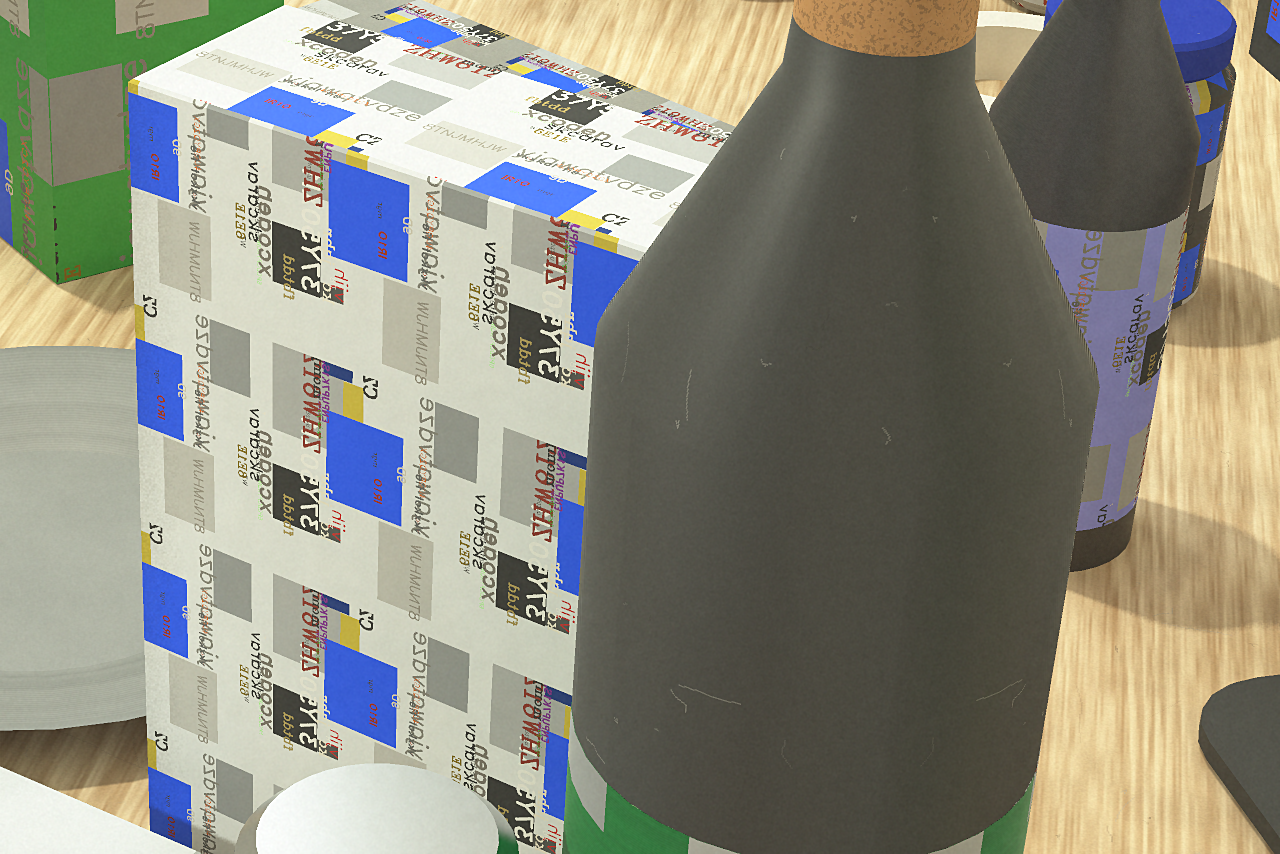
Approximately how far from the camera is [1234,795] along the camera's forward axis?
30.73 inches

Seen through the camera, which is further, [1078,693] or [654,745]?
[1078,693]

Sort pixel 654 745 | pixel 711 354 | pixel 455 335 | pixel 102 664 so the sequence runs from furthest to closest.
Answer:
pixel 102 664 → pixel 455 335 → pixel 654 745 → pixel 711 354

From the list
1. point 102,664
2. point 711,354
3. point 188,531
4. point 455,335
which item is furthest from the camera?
point 102,664

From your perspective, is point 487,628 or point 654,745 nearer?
point 654,745

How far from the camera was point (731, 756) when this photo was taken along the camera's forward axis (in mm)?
495

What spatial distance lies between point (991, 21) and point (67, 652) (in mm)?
548

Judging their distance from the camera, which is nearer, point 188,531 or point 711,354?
point 711,354

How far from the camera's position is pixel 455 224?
1.969 feet

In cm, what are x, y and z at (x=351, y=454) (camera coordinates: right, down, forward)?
(-6.4, 0.6, 64.4)

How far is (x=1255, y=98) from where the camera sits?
1.202 meters

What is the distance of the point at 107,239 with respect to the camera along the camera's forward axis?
0.999 meters

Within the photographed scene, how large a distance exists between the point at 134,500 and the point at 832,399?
449mm

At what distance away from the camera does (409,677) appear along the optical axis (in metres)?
0.664

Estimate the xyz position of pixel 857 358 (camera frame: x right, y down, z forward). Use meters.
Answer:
(0.035, -0.011, 0.463)

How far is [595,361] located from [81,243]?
53.1 cm

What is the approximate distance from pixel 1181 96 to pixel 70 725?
354 mm

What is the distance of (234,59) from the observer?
64.5 cm

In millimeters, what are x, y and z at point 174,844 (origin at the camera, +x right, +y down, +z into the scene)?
(-112, 101, 695)

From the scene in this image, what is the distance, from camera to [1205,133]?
985mm

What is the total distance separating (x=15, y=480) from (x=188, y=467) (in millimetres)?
221

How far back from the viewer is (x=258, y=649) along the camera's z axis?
68.7 cm

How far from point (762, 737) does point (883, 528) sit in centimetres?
4.7
